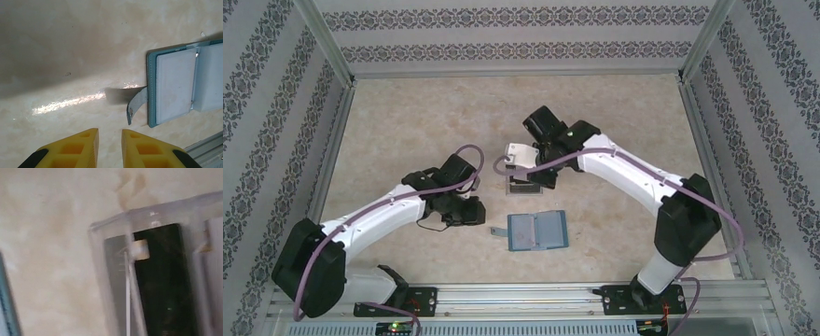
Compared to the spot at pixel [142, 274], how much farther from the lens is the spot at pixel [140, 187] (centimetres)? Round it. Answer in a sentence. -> Seen from the camera, the spot at pixel [140, 187] lies further off than the spot at pixel [142, 274] by about 3 cm.
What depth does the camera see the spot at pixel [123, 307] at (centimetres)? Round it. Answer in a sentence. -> The camera sees the spot at pixel [123, 307] at a depth of 22 cm.
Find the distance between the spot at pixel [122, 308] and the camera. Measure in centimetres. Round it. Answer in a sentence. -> The distance from the camera to the spot at pixel [122, 308] comes out to 22 cm.
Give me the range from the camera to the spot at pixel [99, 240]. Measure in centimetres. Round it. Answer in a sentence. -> The range from the camera to the spot at pixel [99, 240] is 22 cm.
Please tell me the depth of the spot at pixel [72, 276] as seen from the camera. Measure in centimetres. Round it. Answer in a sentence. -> Looking through the camera, the spot at pixel [72, 276] is about 21 cm away.
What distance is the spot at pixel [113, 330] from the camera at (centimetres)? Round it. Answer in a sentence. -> The spot at pixel [113, 330] has a depth from the camera of 22 cm.
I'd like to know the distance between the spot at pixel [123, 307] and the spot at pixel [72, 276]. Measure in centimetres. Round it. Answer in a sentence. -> In the real scene, the spot at pixel [123, 307] and the spot at pixel [72, 276] are separated by 4 cm, point to point.
